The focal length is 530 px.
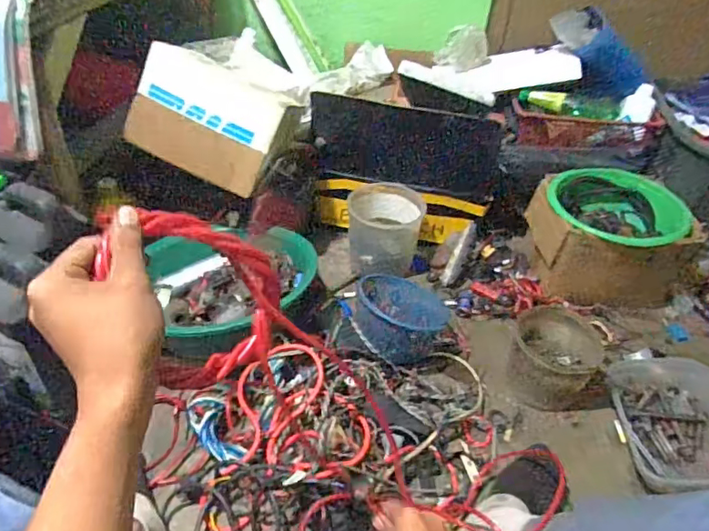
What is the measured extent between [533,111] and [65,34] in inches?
35.58

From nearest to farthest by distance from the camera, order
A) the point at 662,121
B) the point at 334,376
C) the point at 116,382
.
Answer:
the point at 116,382 → the point at 334,376 → the point at 662,121

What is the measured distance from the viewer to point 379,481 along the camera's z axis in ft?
2.603

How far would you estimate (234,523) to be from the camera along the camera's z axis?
2.477 feet

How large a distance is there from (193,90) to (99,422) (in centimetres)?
76.1

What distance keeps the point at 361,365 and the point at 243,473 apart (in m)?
0.252

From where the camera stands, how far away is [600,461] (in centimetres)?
90.0

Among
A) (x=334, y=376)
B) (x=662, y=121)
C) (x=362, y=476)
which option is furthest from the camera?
(x=662, y=121)

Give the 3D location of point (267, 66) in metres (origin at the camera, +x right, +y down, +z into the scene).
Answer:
(-0.211, -0.480, 1.289)

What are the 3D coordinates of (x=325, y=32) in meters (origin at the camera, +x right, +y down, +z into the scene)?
(-0.073, -0.588, 1.346)

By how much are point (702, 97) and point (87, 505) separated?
4.449ft

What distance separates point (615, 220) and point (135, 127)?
0.968m

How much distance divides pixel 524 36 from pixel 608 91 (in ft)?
0.740

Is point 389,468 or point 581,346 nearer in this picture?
point 389,468

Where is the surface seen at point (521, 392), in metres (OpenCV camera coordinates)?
(0.303, 0.231, 0.971)

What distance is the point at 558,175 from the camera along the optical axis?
1.124 meters

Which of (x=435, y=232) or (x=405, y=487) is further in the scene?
(x=435, y=232)

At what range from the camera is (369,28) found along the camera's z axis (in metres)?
1.329

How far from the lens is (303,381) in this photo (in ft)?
2.892

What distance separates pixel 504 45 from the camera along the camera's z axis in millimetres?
1236

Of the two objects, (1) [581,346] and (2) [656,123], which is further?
(2) [656,123]

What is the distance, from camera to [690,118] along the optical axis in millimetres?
1130

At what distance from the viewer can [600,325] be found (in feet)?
3.553
